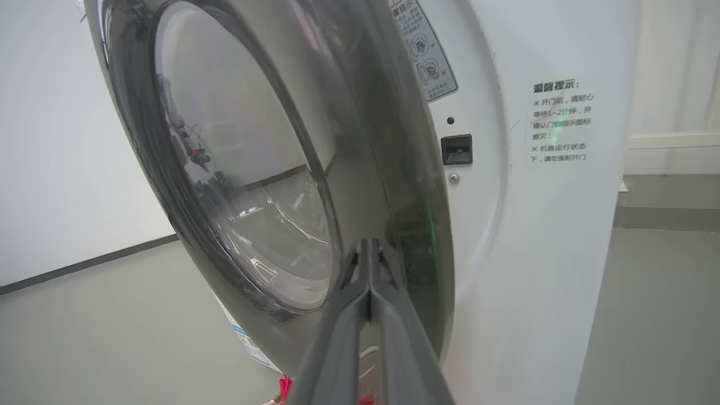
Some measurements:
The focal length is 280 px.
The distance separating the surface at (x=54, y=371) and the surface at (x=590, y=206) is roughly 1.216 metres.
The surface at (x=554, y=15) and the surface at (x=612, y=46) sit about 0.029 metres from each other.
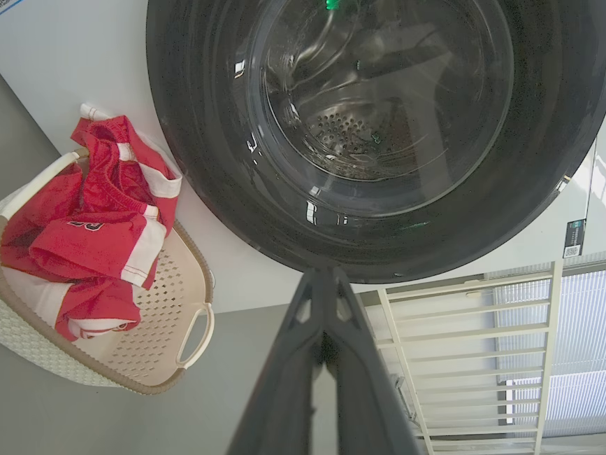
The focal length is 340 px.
The distance separating the surface at (x=132, y=68) and the surface at (x=42, y=350) is roughly 0.323 metres.
The surface at (x=56, y=272) and the surface at (x=227, y=241) sit about 0.220 metres from each other.
